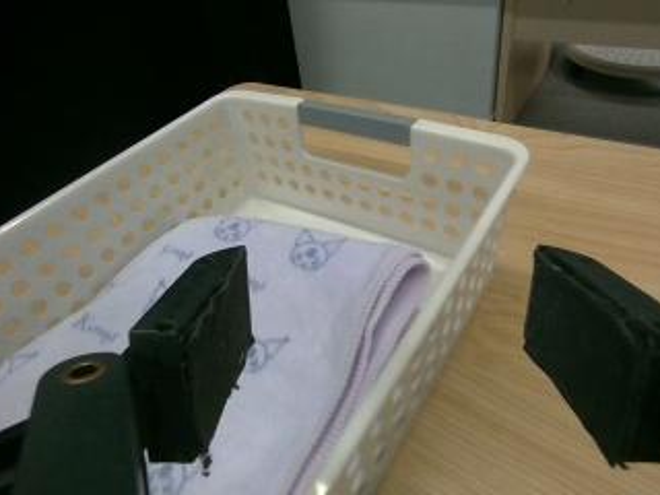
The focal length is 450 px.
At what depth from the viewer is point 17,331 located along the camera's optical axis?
0.242 meters

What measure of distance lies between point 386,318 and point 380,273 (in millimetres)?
21

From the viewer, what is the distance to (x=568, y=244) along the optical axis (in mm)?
268

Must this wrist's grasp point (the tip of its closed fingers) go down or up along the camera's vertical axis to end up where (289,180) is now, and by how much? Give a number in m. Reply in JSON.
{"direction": "up", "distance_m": 0.054}

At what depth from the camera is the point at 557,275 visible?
0.086 meters

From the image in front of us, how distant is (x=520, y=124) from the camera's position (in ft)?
4.707

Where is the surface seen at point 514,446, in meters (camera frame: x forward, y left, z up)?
(0.189, -0.080, -0.086)

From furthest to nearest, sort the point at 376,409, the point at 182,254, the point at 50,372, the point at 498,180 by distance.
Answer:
the point at 182,254 > the point at 498,180 > the point at 376,409 > the point at 50,372

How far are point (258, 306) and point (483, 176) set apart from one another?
130 mm

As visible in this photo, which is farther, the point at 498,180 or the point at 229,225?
the point at 229,225

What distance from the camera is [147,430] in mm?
71

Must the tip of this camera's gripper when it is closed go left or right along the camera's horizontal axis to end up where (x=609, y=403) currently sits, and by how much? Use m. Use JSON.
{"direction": "right", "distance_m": 0.032}

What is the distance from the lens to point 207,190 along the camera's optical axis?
0.315 metres

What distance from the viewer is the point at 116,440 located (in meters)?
0.054

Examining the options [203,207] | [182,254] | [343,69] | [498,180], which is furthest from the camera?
[343,69]

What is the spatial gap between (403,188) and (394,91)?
1274 mm

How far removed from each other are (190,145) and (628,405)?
0.922 ft

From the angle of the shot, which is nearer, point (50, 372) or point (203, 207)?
point (50, 372)

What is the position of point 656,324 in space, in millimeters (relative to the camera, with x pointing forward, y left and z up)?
(64, -49, -12)

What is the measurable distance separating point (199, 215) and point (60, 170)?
0.871 m

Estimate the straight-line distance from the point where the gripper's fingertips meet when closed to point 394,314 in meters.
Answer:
0.102

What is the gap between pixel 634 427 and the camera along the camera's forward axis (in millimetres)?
67

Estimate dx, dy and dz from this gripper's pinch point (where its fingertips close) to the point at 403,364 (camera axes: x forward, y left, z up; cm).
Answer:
(2.2, -0.8, -2.9)

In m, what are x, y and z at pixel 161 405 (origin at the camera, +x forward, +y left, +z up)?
(0.070, 0.026, -0.024)

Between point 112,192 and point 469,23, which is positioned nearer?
point 112,192

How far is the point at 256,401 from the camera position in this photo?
19.7 cm

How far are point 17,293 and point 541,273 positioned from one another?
0.825 feet
